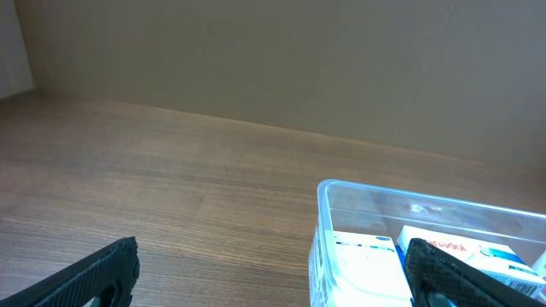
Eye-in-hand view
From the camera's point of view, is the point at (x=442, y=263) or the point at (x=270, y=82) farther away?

point at (x=270, y=82)

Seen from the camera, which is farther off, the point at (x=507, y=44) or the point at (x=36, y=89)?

point at (x=36, y=89)

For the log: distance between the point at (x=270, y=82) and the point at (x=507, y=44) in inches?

17.6

